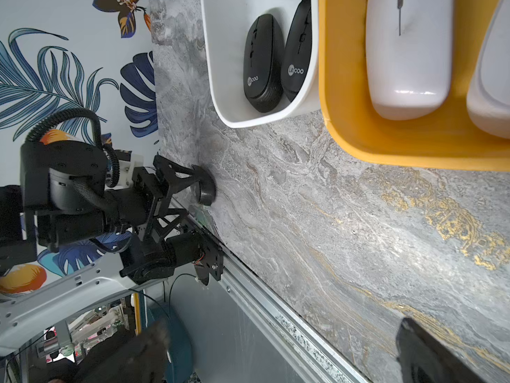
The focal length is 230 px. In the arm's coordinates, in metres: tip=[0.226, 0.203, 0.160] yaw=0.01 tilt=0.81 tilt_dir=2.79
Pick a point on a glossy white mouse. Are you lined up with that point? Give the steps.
Glossy white mouse: pixel (410, 22)
Going straight down, the gripper lands at: (411, 235)
Gap right in the image ≈ -0.005 m
Gap up in the image ≈ 0.143 m
Image right, in the arm's axes = (cos(yaw), sin(yaw)) = (cos(0.01), sin(0.01)) = (1.000, 0.010)
Image up, in the arm's axes = (-sin(yaw), cos(yaw)) = (-0.010, 1.000)
Move = gap right × image right + gap up × image up = -0.005 × (1.000, 0.010) + 0.143 × (-0.010, 1.000) = (-0.006, 0.143) m
New position = tip + move = (0.226, 0.203) + (-0.006, 0.143) = (0.220, 0.346) m
Distance to move = √((-0.006)² + 0.143²) = 0.143 m
Lined up (within 0.02 m)? 0.143 ≥ 0.02, so no
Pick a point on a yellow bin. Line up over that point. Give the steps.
Yellow bin: pixel (368, 136)
Going straight down, the gripper lands at: (411, 235)
Gap right in the image ≈ -0.024 m
Gap up in the image ≈ 0.076 m
Image right, in the arm's axes = (cos(yaw), sin(yaw)) = (cos(0.01), sin(0.01)) = (1.000, 0.010)
Image up, in the arm's axes = (-sin(yaw), cos(yaw)) = (-0.010, 1.000)
Move = gap right × image right + gap up × image up = -0.024 × (1.000, 0.010) + 0.076 × (-0.010, 1.000) = (-0.025, 0.076) m
New position = tip + move = (0.226, 0.203) + (-0.025, 0.076) = (0.201, 0.279) m
Distance to move = √((-0.025)² + 0.076²) = 0.080 m
Lined up already (within 0.02 m)? 0.080 ≥ 0.02, so no
